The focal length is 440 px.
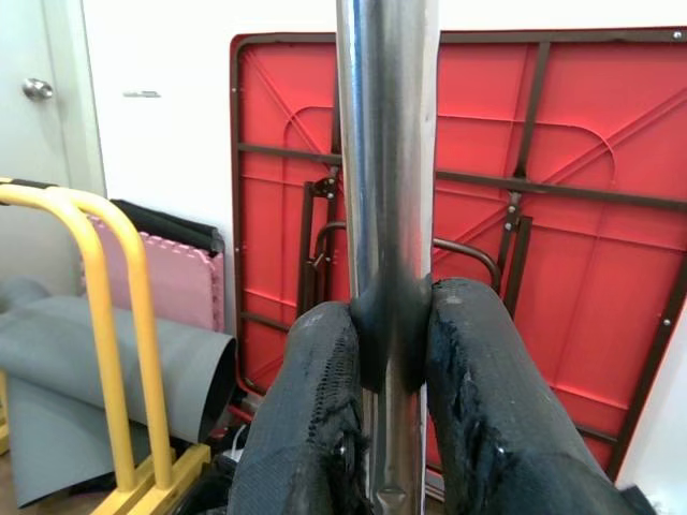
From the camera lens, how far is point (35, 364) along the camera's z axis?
1008mm

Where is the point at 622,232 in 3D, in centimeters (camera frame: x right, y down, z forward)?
(42.8, -3.1, 66.8)

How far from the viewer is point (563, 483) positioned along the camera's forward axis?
0.226 feet

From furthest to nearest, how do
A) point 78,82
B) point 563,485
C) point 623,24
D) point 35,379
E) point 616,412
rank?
point 78,82
point 35,379
point 616,412
point 623,24
point 563,485

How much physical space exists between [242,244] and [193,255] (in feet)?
0.546

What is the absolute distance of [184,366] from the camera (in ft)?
3.298

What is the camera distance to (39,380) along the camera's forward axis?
1016 millimetres

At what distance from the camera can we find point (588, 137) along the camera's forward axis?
0.655m

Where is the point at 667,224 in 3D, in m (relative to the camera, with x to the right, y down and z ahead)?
(0.475, -0.040, 0.639)

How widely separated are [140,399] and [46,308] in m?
0.383

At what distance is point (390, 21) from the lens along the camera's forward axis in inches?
2.78

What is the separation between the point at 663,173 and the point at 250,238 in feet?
2.608

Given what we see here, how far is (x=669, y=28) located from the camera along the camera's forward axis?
23.01 inches

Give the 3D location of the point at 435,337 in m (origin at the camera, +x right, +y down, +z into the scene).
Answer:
(0.018, 0.016, 0.084)

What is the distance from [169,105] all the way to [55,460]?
88.9cm

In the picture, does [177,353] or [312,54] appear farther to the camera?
[177,353]

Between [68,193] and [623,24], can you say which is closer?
[623,24]

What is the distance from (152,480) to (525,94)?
1.161 meters

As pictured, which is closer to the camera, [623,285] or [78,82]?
[623,285]

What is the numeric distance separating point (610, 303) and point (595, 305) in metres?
0.022

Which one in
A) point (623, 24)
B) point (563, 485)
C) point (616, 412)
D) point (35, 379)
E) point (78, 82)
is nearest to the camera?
point (563, 485)

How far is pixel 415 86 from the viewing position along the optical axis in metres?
0.074

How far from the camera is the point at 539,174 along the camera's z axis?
699mm
